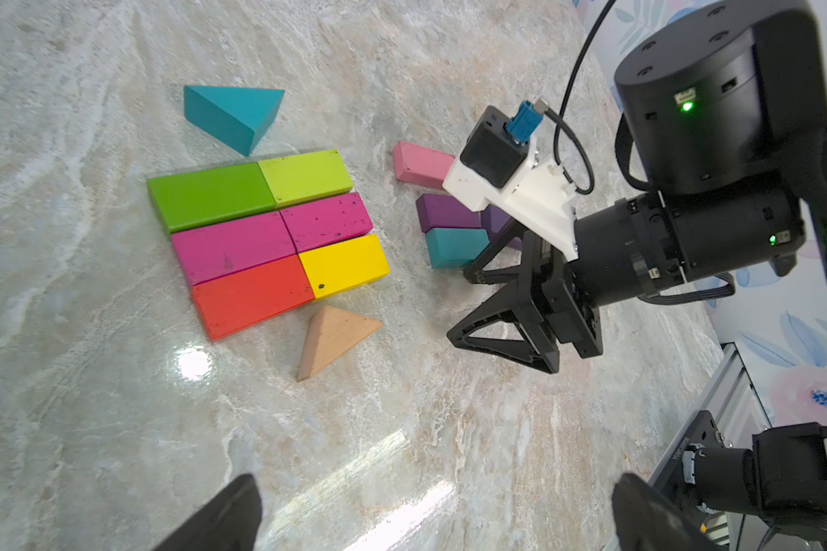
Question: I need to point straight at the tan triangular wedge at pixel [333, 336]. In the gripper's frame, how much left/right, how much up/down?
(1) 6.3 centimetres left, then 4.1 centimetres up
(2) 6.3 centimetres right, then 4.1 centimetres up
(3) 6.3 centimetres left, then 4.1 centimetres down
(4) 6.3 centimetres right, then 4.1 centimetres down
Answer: 3

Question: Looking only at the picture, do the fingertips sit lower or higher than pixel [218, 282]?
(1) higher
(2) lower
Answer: 2

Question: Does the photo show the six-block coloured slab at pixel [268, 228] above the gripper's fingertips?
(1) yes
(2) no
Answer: 1

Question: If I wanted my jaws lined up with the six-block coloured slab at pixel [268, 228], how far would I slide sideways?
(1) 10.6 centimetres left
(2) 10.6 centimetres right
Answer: 1

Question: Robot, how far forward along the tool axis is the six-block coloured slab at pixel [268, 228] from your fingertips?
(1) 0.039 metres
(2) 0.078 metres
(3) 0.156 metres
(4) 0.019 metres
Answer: 3

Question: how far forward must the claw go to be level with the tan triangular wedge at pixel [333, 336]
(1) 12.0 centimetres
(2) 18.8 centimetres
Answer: 1

